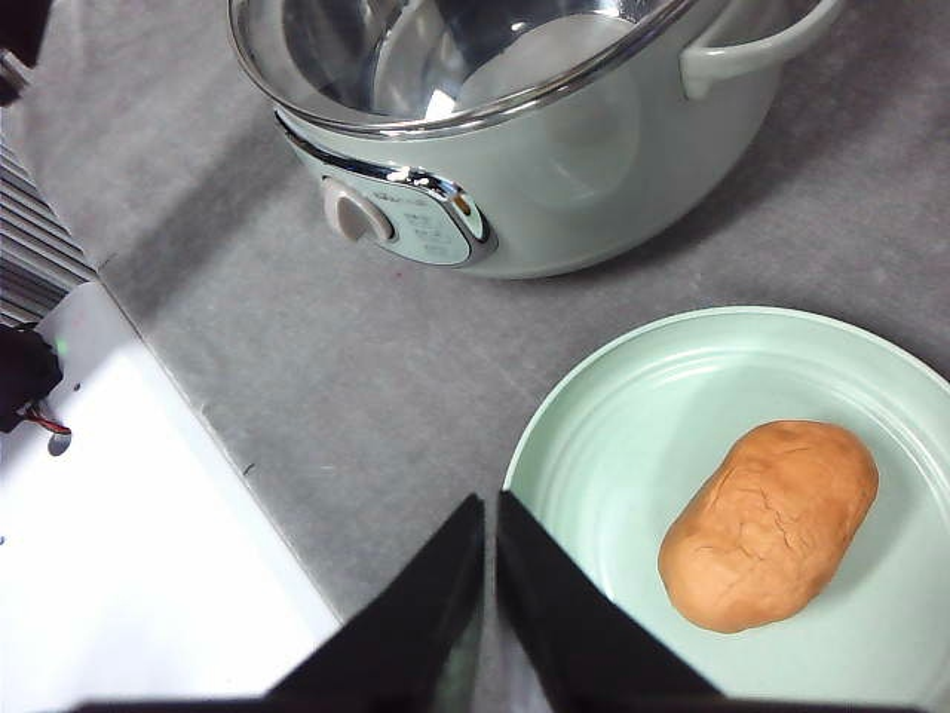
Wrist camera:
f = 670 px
Q: Judging by the image, which way, down or up, should the pale green steamer go to reach the orange-brown potato?
A: down
Q: If someone slid the pale green plate at (653,431) over to the pale green steamer, would it travel up or down in the frame?
A: up
Q: Direction check: does moving the orange-brown potato to the pale green steamer mean going left or right in the image?
A: left
Q: In this wrist photo, which way must the pale green plate at (653,431) be shifted sideways to sit at the horizontal centre?
A: left
